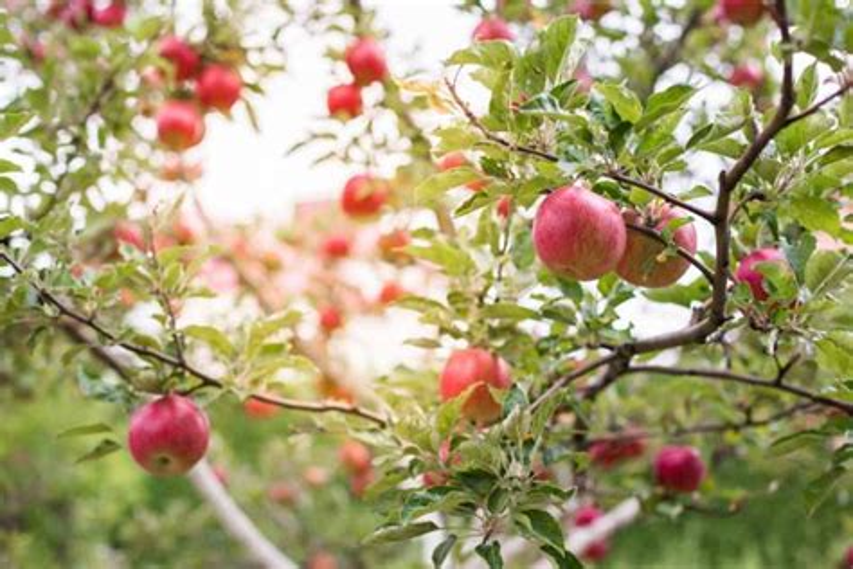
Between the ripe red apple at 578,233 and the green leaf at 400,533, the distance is 0.3 meters.
